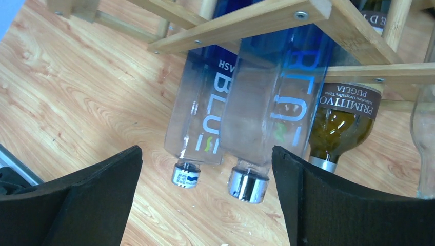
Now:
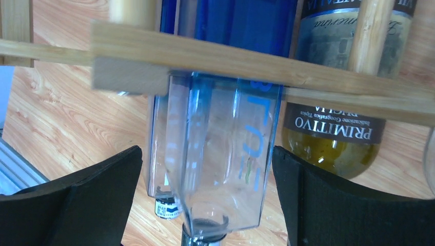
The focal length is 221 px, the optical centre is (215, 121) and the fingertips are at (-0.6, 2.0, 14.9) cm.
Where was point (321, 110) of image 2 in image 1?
[342, 91]
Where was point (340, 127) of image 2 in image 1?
[354, 103]
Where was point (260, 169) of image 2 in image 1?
[302, 129]
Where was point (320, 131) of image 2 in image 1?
[340, 105]
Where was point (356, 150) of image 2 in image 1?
[358, 126]
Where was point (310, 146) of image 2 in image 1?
[327, 119]
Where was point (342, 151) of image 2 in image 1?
[350, 125]
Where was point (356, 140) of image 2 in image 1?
[364, 114]
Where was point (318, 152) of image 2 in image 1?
[332, 125]
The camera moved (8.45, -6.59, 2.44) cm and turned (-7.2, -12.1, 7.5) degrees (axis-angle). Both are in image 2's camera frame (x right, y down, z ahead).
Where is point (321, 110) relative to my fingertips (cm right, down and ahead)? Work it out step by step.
Same point in image 1: (342, 91)
Lens distortion: small
With the camera's turn undone = (342, 91) rotated by (7.2, 12.1, -7.5) degrees = (411, 31)
Disparity in x = 411 − 321 = 90 px
Pixels from centre = 411 − 215 = 196 px
Depth = (focal length × move right − pixels from centre × move ahead) ÷ disparity = (221 × 8.45 − 196 × 2.44) ÷ 90 = (1867.45 − 478.24) ÷ 90 = 1389.21 ÷ 90 = 15.4 cm
Right of the camera = (x − centre x) × depth ÷ focal length = (321 − 215) × 15.4 ÷ 221 = 7.4 cm
Down from the camera = (y − centre y) × depth ÷ focal length = (110 − 121) × 15.4 ÷ 221 = -0.8 cm
From the fingertips = (right, down, depth) − fingertips = (7.4, -0.8, 15.4) − (-0.6, 2.0, 14.9) = (8.0, -2.8, 0.5) cm
Is that point where the fingertips would close? no
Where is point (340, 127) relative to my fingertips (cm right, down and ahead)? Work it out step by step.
Same point in image 1: (354, 103)
Lens distortion: small
With the camera's turn undone = (354, 103) rotated by (7.2, 12.1, -7.5) degrees = (429, 43)
Disparity in x = 429 − 340 = 89 px
Pixels from centre = 429 − 215 = 214 px
Depth = (focal length × move right − pixels from centre × move ahead) ÷ disparity = (221 × 8.45 − 214 × 2.44) ÷ 89 = (1867.45 − 522.16) ÷ 89 = 1345.29 ÷ 89 = 15.1 cm
Right of the camera = (x − centre x) × depth ÷ focal length = (340 − 215) × 15.1 ÷ 221 = 8.5 cm
Down from the camera = (y − centre y) × depth ÷ focal length = (127 − 121) × 15.1 ÷ 221 = 0.4 cm
From the fingertips = (right, down, depth) − fingertips = (8.5, 0.4, 15.1) − (-0.6, 2.0, 14.9) = (9.1, -1.6, 0.2) cm
Is that point where the fingertips would close? no
